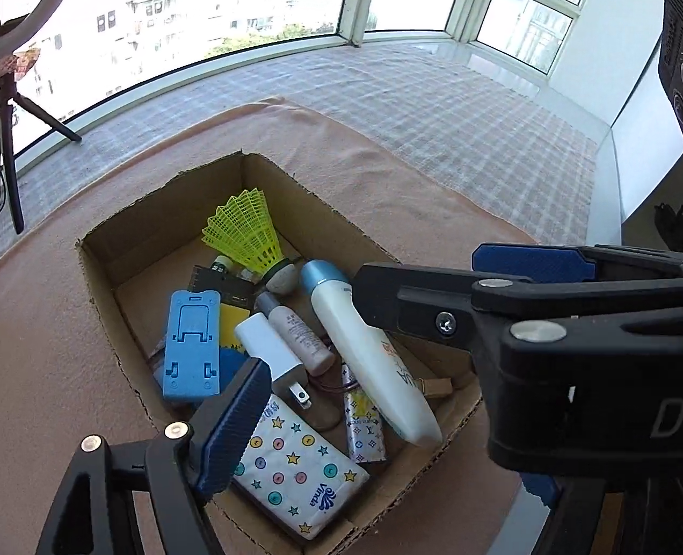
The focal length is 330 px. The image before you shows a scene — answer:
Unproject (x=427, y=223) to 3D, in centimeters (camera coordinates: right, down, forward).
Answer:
(9.0, -5.7, 33.7)

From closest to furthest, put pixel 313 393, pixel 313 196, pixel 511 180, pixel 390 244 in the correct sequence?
pixel 313 393
pixel 313 196
pixel 390 244
pixel 511 180

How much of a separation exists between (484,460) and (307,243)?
22.0 cm

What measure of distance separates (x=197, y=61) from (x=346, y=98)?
1.061ft

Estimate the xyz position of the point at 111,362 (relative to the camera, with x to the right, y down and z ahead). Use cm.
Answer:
(-18.2, 6.6, 20.7)

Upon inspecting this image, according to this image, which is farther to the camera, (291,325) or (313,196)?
(313,196)

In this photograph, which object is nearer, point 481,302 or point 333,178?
point 481,302

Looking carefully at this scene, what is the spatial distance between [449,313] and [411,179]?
1.095ft

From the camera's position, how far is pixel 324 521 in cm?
14.4

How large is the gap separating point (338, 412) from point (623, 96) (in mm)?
1476

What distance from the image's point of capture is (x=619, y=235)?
414 millimetres

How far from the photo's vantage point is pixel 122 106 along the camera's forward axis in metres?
0.416

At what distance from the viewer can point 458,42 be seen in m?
1.075

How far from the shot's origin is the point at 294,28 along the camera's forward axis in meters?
0.624

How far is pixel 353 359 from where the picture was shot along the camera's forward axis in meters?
0.179

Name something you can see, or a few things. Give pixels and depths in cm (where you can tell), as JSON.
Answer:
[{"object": "yellow shuttlecock", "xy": [247, 231], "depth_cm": 24.1}, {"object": "tissue pack", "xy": [295, 470], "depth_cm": 15.7}, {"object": "cardboard box", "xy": [107, 261], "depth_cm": 22.0}, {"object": "tripod", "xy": [7, 134]}, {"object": "small bottle", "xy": [298, 333], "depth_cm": 21.5}, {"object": "white charger", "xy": [271, 344], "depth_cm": 19.4}]

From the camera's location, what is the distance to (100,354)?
0.209 meters

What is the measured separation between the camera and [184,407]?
19.2cm
